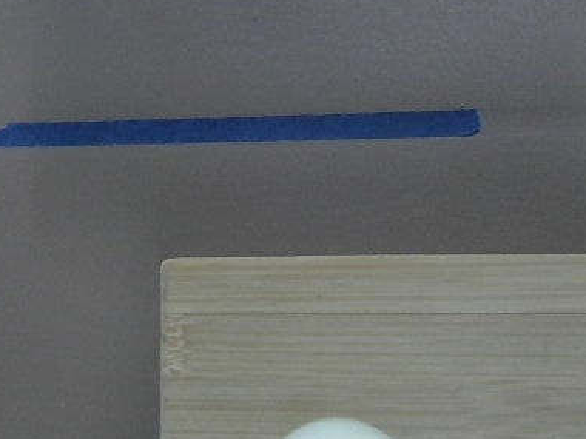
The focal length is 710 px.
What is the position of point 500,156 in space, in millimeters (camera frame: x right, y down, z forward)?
(78, -24, 268)

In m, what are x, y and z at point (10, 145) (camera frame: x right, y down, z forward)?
(-0.114, -0.030, 0.284)

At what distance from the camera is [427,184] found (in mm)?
270

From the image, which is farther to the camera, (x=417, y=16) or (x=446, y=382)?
(x=417, y=16)

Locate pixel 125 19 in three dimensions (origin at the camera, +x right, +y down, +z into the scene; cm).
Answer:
(-6.7, -8.0, 28.1)

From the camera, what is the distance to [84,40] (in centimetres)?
28.2

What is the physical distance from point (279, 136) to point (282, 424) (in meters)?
0.106

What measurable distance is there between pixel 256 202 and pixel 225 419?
8.0 cm

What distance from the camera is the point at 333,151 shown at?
273 millimetres

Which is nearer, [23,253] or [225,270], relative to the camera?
[225,270]

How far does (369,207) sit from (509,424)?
0.090 metres

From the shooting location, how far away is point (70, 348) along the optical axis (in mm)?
280

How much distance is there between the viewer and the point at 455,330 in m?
0.251

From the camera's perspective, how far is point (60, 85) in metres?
0.283

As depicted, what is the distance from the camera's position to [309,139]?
10.80 inches

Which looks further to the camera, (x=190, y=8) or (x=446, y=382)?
(x=190, y=8)

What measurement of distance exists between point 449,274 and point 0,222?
0.577 ft

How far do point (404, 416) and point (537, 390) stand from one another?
0.150ft

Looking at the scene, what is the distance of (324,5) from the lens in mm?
274

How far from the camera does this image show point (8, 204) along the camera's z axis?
284 millimetres

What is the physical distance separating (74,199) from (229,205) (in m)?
0.062
